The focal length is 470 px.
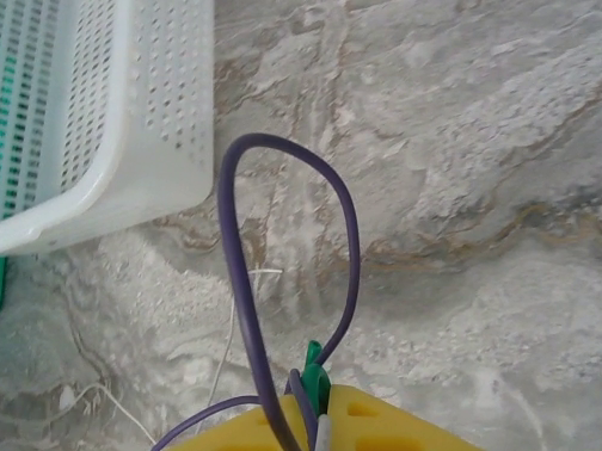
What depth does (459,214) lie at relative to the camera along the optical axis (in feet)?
0.725

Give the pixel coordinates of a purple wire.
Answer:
[239,251]

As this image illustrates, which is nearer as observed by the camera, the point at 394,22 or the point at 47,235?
the point at 394,22

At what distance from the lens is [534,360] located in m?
0.189

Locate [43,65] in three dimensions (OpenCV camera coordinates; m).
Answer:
(-0.247, -0.154, 0.453)

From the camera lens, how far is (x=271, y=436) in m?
0.072

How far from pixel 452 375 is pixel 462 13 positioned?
0.605ft

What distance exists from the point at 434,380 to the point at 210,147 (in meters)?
0.198

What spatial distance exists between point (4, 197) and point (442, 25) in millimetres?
364

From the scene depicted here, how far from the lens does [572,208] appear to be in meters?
0.195

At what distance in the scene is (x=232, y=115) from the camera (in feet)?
1.062

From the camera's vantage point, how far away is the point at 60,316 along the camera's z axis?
0.376 m

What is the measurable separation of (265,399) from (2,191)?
16.32 inches

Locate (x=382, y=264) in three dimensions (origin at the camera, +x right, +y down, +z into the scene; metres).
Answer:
(0.042, 0.020, 0.236)

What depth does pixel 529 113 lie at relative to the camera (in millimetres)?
215

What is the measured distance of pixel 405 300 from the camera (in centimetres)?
22.5

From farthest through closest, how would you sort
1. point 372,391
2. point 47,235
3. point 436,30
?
point 47,235
point 436,30
point 372,391

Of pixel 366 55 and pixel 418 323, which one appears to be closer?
pixel 418 323
